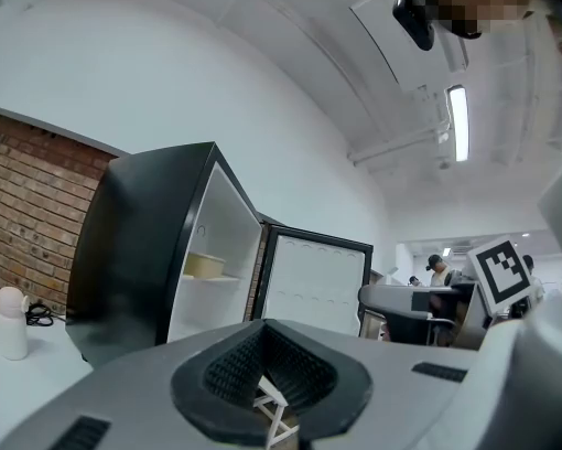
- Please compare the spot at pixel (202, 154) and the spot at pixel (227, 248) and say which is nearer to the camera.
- The spot at pixel (202, 154)
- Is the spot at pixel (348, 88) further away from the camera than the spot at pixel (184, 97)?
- Yes
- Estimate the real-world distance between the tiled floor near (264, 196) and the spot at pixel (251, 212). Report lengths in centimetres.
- No tiled floor in view
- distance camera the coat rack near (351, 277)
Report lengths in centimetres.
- Not in view
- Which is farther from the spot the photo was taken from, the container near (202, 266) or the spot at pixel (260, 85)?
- The spot at pixel (260, 85)
